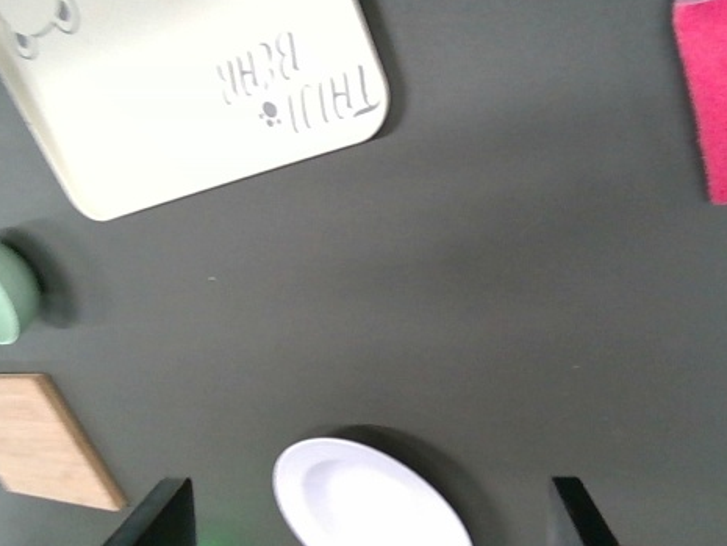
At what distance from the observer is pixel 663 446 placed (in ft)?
1.38

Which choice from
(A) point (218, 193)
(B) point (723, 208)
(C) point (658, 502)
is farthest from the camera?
(A) point (218, 193)

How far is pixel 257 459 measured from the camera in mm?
692

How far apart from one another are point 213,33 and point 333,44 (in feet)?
0.34

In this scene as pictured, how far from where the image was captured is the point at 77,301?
718 mm

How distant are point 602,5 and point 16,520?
136.1 cm

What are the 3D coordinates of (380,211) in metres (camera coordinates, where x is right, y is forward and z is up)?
(0.013, 0.452, 0.045)

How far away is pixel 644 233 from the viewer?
1.187ft

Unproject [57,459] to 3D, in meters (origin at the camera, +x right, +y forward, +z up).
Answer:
(-0.461, 0.929, -0.281)

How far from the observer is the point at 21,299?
0.70 metres

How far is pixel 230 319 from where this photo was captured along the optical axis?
1.960 feet

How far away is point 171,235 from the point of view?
0.58m

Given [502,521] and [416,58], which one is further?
[502,521]

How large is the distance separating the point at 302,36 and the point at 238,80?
0.07 meters

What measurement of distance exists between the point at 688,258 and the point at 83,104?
509mm

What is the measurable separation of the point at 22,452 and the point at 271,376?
24.30 inches

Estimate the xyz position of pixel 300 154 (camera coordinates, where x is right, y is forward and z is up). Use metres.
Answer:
(-0.047, 0.461, 0.089)

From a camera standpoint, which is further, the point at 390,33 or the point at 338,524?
the point at 338,524

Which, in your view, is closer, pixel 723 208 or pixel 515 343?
pixel 723 208

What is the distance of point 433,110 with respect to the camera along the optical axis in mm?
395

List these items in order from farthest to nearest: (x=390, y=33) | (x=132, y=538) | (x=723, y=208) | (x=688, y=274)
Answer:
1. (x=390, y=33)
2. (x=688, y=274)
3. (x=723, y=208)
4. (x=132, y=538)

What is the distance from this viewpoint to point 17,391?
88.2 centimetres

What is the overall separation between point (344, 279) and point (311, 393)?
147 mm
